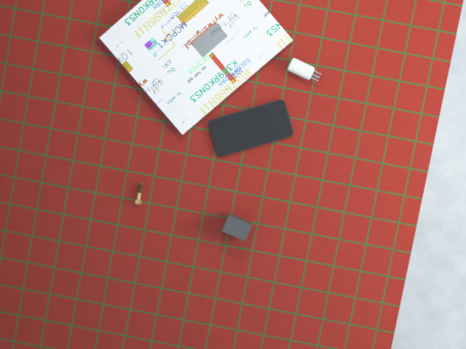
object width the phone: 0.07 m
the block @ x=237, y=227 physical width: 0.05 m
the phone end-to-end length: 0.15 m
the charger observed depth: 1.51 m
